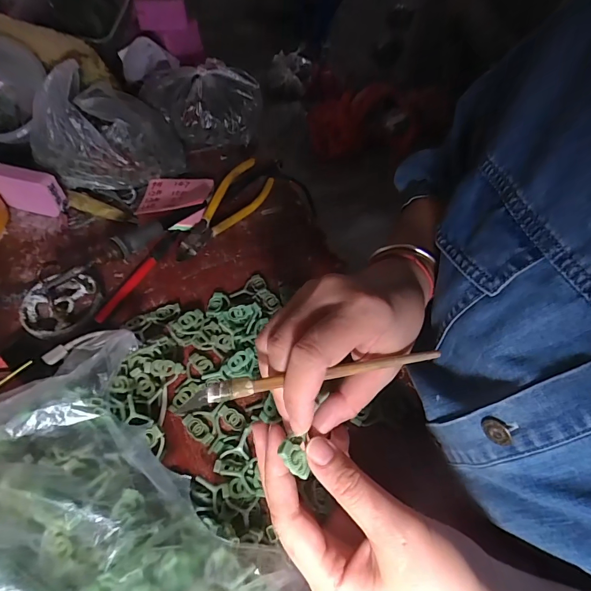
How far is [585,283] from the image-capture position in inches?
7.90

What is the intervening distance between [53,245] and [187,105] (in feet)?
0.73

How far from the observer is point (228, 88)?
1.594 ft

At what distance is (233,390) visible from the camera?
194 mm

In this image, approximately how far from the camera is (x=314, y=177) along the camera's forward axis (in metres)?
1.67

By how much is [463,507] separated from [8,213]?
51.7 centimetres

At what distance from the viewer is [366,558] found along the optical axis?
192mm

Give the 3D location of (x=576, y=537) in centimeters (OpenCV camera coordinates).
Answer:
(14.1, 12.1, 19.0)

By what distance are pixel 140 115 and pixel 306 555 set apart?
46.1cm

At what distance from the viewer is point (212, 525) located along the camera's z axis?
23.6 cm

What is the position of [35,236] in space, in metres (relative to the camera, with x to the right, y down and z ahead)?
(-0.280, -0.063, 0.408)

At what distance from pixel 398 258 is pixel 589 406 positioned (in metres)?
0.15

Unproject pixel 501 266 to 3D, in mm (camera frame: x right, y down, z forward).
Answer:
(123, -17, 226)

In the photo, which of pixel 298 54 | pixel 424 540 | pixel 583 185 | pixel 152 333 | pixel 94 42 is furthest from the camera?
pixel 298 54

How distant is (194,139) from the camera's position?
49.4 cm

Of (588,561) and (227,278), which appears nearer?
(588,561)

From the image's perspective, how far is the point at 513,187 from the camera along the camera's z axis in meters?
0.23

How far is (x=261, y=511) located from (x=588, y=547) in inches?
7.26

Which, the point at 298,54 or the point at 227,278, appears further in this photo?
the point at 298,54

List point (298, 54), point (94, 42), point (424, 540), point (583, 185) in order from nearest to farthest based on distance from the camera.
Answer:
point (424, 540)
point (583, 185)
point (94, 42)
point (298, 54)

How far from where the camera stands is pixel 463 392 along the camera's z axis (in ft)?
0.81

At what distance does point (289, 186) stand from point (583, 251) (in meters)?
0.33
